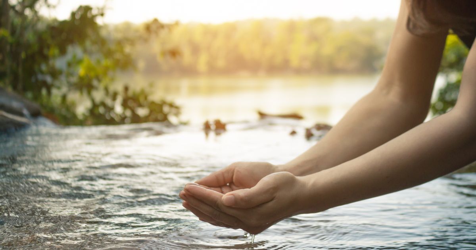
What's the real length of the wet rock at pixel (280, 116), longest dimension? Use a full sentence.
End to end, the wet rock at pixel (280, 116) spans about 0.24 metres.
Give me the range from the camera to the wet rock at pixel (280, 116). Use a full sentence.
In this image, the depth of the wet rock at pixel (280, 116) is roughly 3.73 metres.
